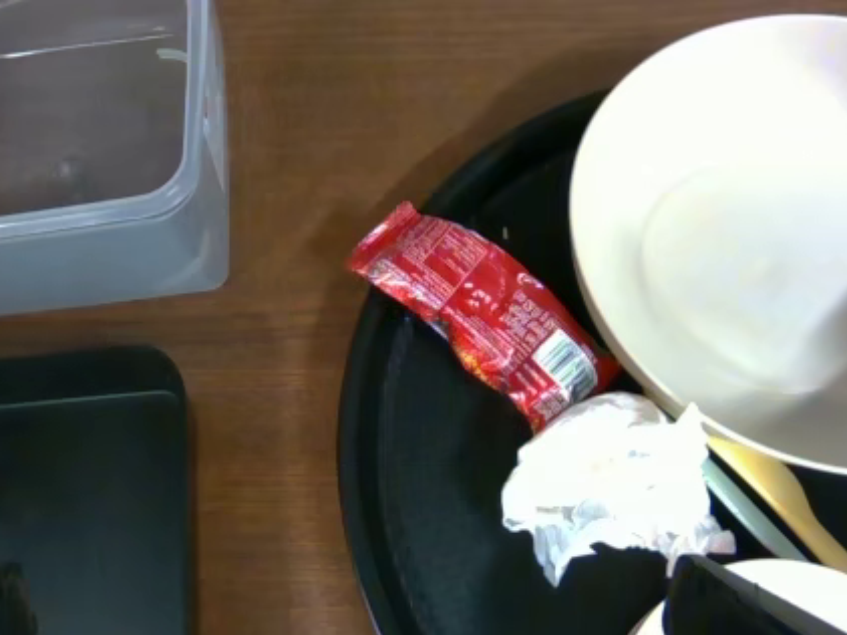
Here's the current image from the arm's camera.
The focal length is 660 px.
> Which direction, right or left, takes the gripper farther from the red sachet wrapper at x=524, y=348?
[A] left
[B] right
A
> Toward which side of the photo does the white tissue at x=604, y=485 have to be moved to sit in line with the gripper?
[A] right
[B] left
B
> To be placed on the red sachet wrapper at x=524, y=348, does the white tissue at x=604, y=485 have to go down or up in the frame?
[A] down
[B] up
B
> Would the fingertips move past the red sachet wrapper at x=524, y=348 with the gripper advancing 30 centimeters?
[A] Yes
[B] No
A
